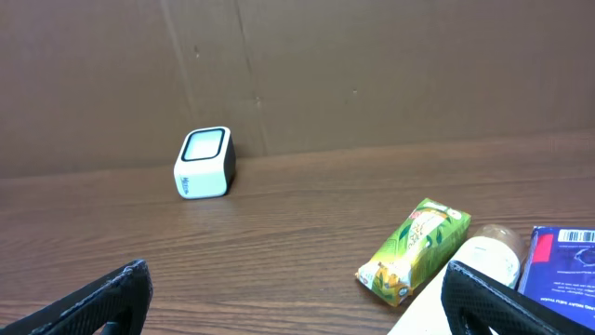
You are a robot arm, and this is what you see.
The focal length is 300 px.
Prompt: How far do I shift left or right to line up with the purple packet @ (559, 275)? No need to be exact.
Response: 190 millimeters to the right

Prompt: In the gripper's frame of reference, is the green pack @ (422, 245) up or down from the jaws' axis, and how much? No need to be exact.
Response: 115 millimeters down

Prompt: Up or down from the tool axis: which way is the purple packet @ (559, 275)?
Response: Down

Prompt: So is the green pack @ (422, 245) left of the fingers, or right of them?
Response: Right

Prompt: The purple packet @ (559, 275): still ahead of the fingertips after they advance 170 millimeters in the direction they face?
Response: No

